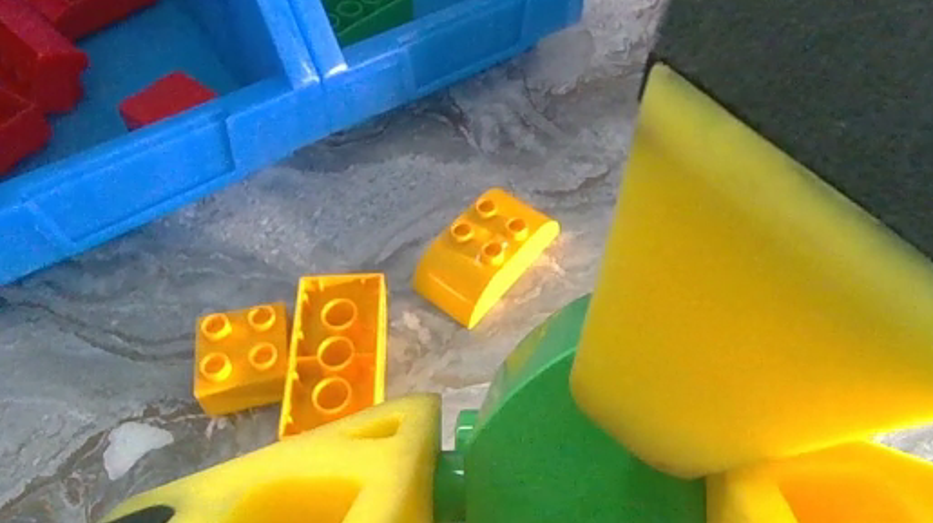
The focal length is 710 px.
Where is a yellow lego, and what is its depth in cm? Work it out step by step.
Pixel: (477, 259)
Edge pixels: (435, 304), (526, 204)
Span in pixels = sqrt((526 - 435)**2 + (304 - 204)**2) = 135 px
Actual span ~ 5.8 cm
Depth = focal length * actual span / span in pixels = 710 * 5.8 / 135 = 30.5 cm
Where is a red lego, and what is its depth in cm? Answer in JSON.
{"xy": [174, 95], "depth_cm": 31.2}
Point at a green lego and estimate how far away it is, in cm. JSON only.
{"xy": [560, 502], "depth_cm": 8.2}
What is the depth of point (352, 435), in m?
0.08
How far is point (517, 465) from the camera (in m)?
0.08
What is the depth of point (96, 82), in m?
0.36
